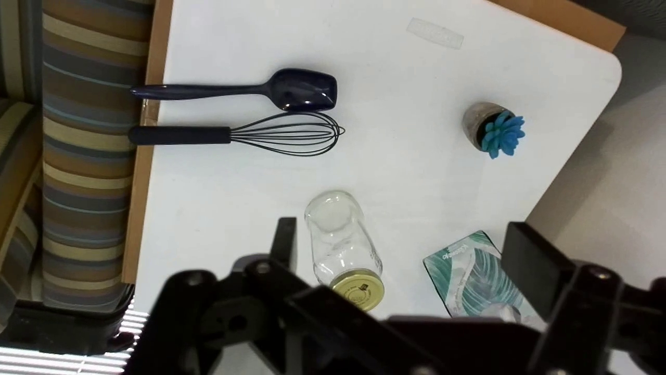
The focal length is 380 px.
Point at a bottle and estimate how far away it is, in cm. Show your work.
Position in the image: (340, 245)
Edges: (313, 264), (372, 241)
Size in pixels = sqrt((372 - 313)**2 + (264 - 241)**2) = 63 px
Actual size ~ 7.9 cm
Distance = focal length * actual size / size in pixels = 380 * 7.9 / 63 = 47.7 cm
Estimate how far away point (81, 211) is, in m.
0.575
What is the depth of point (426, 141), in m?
0.559
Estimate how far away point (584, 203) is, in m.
0.829
